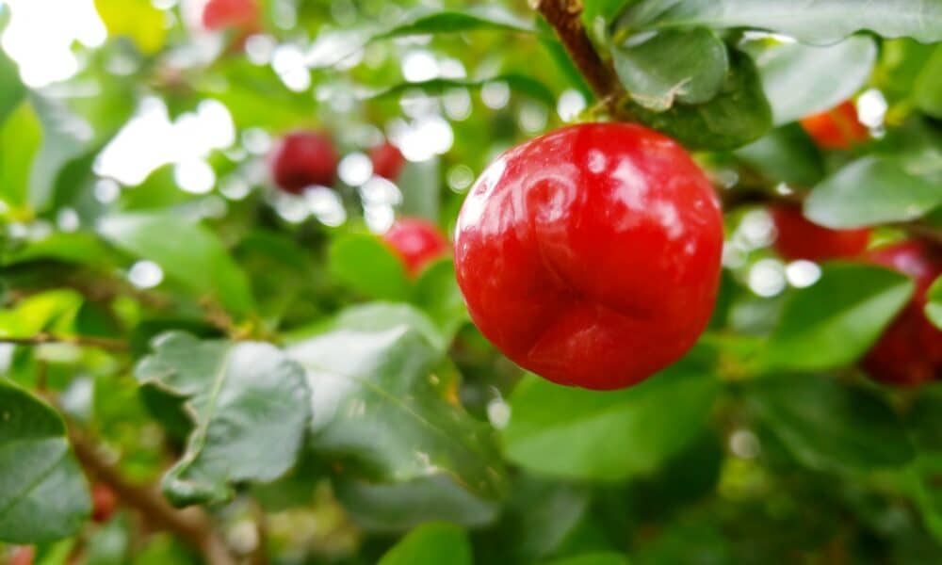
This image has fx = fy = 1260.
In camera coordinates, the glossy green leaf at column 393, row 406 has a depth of 142 mm.
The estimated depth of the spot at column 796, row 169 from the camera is 178 mm.
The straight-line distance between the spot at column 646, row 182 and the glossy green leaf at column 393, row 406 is 40 mm.
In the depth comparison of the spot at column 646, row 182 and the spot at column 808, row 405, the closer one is the spot at column 646, row 182.
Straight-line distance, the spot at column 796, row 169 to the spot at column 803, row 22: 53 mm.
